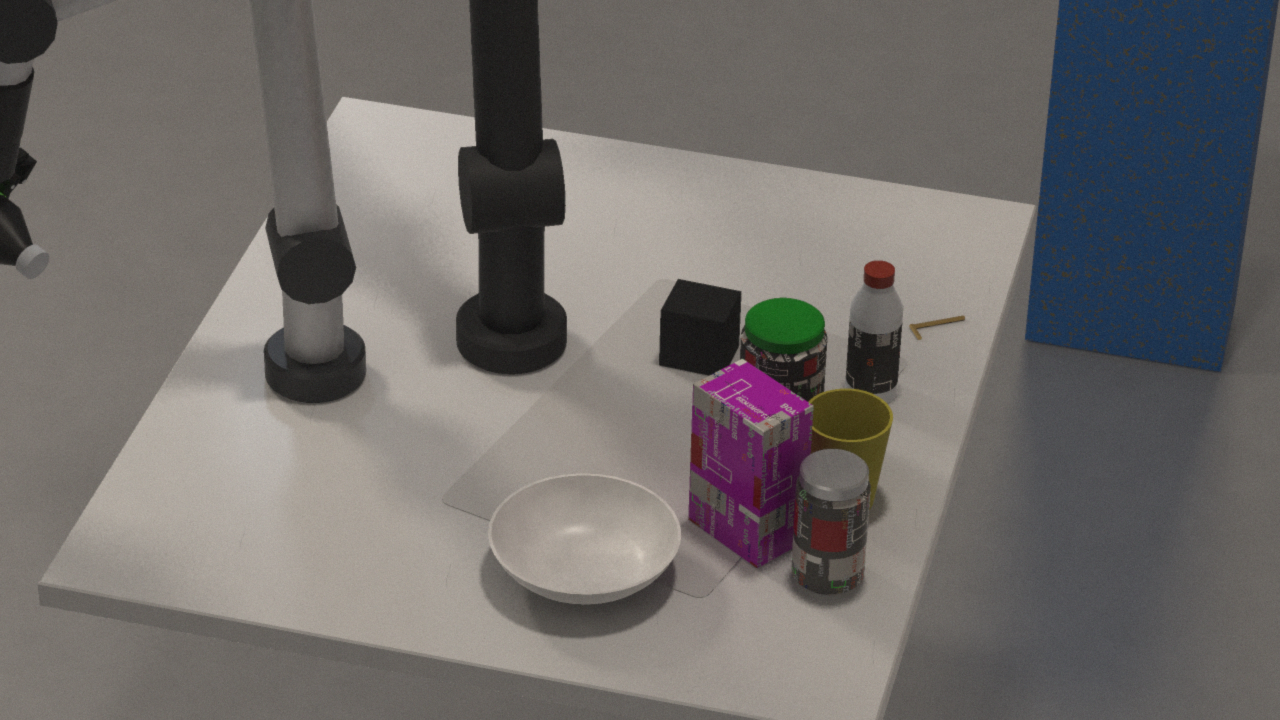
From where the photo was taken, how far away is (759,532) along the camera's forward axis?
10.759 feet

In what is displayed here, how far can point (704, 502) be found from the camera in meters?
3.33

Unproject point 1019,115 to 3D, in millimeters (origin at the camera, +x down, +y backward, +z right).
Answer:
(-368, -5384, 571)

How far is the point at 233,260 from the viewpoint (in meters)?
5.03

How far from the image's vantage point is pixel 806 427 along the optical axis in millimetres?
3253

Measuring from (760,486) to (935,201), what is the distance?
26.12 inches

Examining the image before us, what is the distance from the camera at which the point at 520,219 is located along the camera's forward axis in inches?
135.93

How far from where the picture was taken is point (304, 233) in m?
3.40

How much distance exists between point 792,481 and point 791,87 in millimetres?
2224

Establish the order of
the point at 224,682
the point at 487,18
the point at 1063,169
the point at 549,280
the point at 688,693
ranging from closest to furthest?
1. the point at 688,693
2. the point at 487,18
3. the point at 549,280
4. the point at 224,682
5. the point at 1063,169

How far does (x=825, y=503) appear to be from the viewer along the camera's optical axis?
3.21 m

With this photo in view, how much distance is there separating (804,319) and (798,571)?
0.859 ft

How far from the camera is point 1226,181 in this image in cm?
468.4

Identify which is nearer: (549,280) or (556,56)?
(549,280)

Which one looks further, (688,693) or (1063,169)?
(1063,169)

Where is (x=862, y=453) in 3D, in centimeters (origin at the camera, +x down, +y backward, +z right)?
(8.7, -331.4, 20.6)

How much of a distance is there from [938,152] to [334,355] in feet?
6.46

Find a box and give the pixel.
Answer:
(747, 460)
